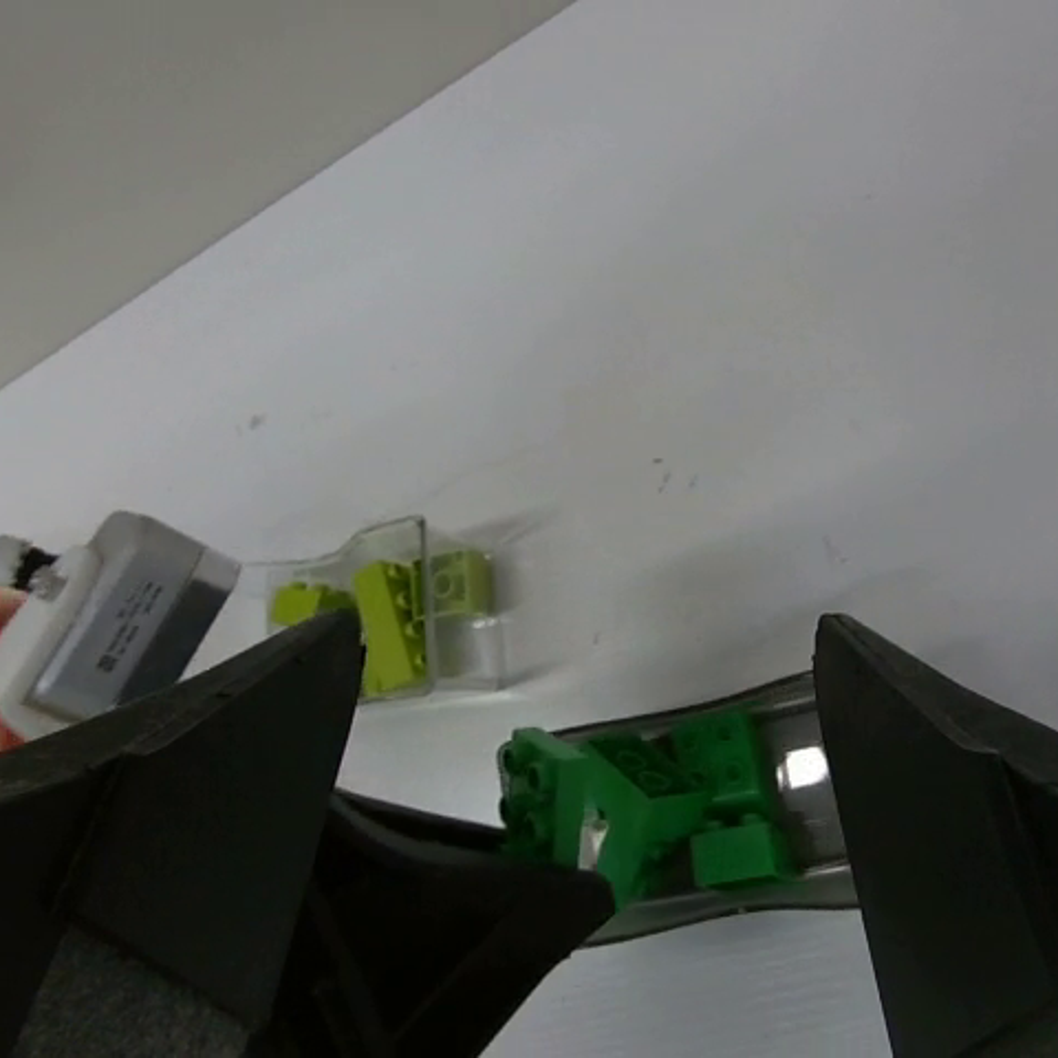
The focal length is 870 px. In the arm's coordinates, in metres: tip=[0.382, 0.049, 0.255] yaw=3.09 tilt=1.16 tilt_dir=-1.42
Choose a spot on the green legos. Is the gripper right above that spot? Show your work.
Green legos: pixel (699, 799)
Where the gripper would land: (851, 697)
Offset right in the picture ≈ -0.054 m
Offset up in the picture ≈ -0.040 m
Picture right, in the arm's axes = (cos(yaw), sin(yaw)) = (cos(3.09), sin(3.09)) = (-0.999, 0.052)
Picture up, in the arm's axes = (-sin(yaw), cos(yaw)) = (-0.052, -0.999)
Move = offset right · picture right + offset up · picture up = -0.054 · (-0.999, 0.052) + (-0.040) · (-0.052, -0.999) = (0.056, 0.037) m
Goal = tip + move = (0.382, 0.049) + (0.056, 0.037) = (0.438, 0.086) m
Distance to move = √(0.056² + 0.037²) = 0.067 m
Lined up (within 0.02 m)? 0.067 ≥ 0.02, so no
